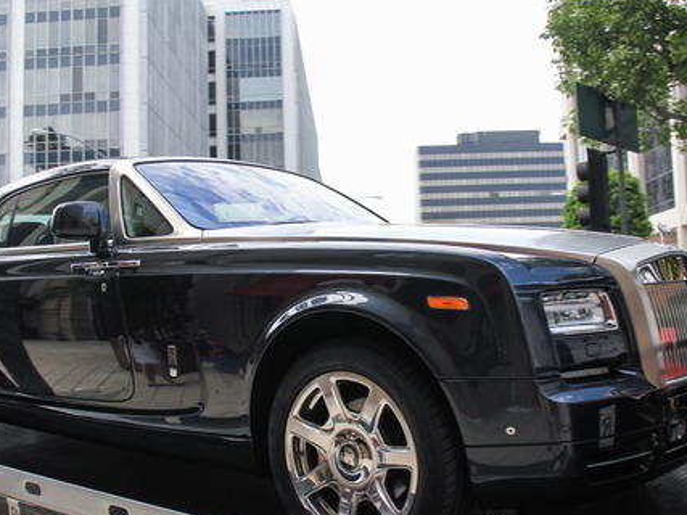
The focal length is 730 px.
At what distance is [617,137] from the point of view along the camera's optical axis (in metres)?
7.13

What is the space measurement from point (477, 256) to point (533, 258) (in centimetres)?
16

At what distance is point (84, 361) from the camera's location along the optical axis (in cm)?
301

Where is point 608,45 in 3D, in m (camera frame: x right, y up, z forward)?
(4.93, 3.93, 13.81)

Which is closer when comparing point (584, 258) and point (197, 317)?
point (584, 258)

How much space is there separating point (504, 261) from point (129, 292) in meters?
1.54

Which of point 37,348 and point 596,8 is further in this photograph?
point 596,8

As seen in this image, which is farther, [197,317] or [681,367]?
[197,317]

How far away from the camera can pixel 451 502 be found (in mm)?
1991

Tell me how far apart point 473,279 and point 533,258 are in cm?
19

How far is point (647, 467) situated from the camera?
6.59 ft

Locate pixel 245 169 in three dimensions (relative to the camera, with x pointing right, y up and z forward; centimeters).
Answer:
(-49, 44, 364)

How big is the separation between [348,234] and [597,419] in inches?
39.1

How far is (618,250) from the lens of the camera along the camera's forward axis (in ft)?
7.30

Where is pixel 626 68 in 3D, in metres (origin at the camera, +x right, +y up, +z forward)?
(5.20, 3.47, 13.65)

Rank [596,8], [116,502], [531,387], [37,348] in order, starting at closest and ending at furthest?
[531,387] → [116,502] → [37,348] → [596,8]

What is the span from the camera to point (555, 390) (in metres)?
1.90

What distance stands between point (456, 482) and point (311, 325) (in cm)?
67

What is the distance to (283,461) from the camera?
7.63 ft

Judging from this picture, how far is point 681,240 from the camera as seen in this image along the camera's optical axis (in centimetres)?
3957

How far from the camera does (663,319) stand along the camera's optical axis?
214 centimetres

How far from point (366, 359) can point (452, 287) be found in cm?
34

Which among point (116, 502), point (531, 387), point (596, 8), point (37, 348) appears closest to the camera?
point (531, 387)
